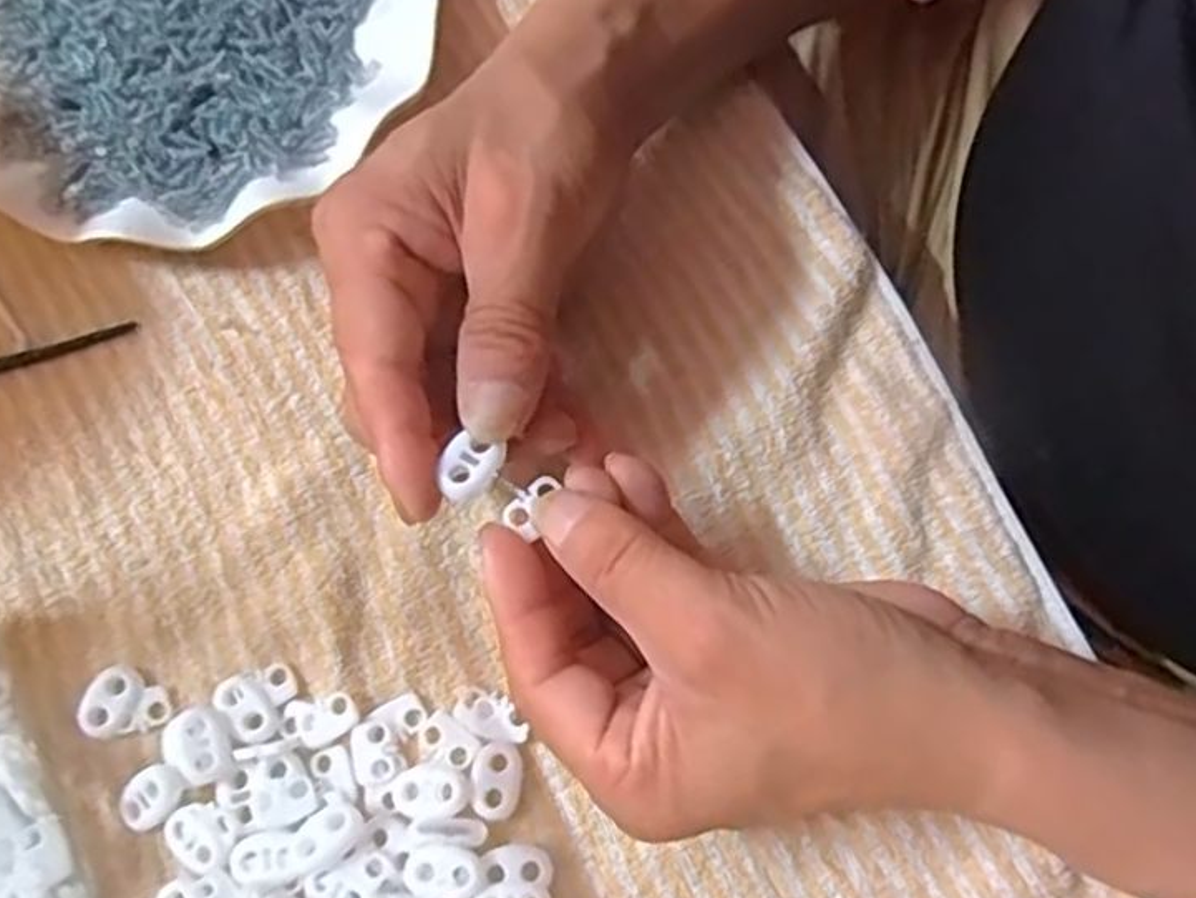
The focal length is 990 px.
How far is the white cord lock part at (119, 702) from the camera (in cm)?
30.4
